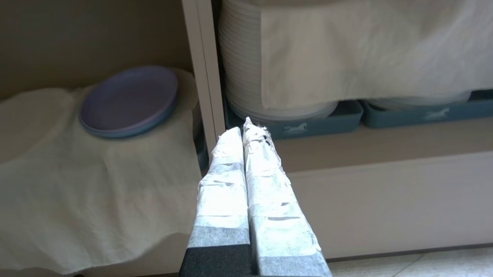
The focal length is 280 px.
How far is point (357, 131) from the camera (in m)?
0.542
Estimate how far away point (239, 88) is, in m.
0.495
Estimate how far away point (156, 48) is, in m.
0.658
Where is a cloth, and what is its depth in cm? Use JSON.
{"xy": [62, 199], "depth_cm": 49.8}
